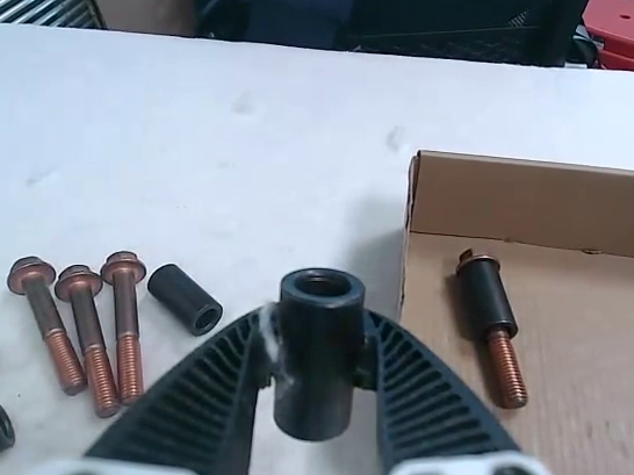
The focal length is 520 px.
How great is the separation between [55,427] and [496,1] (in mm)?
747

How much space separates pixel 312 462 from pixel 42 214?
236 millimetres

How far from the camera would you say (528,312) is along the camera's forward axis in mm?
285

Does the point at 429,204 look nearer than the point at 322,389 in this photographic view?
No

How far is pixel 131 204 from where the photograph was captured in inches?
13.90

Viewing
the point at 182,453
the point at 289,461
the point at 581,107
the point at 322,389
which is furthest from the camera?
the point at 581,107

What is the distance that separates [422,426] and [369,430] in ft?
0.506

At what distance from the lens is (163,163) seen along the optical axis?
38.5 centimetres

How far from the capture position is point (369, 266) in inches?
12.58

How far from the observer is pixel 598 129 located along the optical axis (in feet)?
1.413

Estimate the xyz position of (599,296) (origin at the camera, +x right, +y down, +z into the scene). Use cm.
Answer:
(15.9, 3.3, 29.0)

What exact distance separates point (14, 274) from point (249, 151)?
0.597 feet

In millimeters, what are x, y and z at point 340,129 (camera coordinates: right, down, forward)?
(19, -88, 425)

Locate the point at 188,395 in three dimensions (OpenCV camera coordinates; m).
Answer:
(-0.024, 0.029, 0.099)

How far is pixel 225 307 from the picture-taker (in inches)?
11.60

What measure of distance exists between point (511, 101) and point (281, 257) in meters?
0.273

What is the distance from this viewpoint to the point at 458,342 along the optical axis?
10.73 inches

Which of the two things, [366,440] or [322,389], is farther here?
[366,440]

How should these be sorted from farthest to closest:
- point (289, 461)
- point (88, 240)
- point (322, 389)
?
point (88, 240) → point (289, 461) → point (322, 389)

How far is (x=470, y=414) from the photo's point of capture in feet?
0.298

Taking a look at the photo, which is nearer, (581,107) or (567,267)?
(567,267)

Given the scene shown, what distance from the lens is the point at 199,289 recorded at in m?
0.270

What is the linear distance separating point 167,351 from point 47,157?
0.204 m
